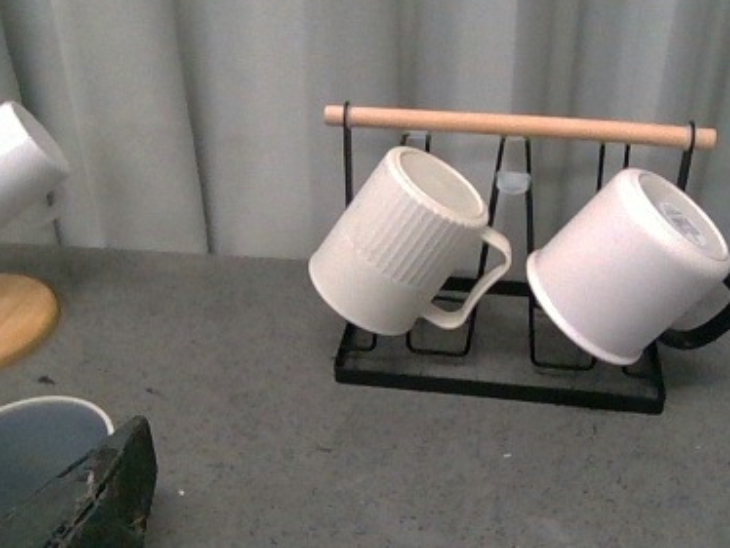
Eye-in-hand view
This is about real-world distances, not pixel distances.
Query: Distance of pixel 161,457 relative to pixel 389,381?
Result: 158 millimeters.
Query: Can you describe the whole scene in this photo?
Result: Two pale mugs hang upside down at an angle on a black wire rack with a wooden bar, standing on a grey surface in front of a light grey curtain. At the left edge are part of another white cup-like object and a round wooden piece. In the lower left corner, a dark gripper finger appears beside a round object with a grey-blue inside and a pale rim.
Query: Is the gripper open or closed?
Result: Can't tell; only one finger is clearly visible
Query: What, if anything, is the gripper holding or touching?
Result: Unclear; its finger overlaps a round, pale-rimmed object with a grey-blue inside
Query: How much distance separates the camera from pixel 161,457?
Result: 492 millimeters.
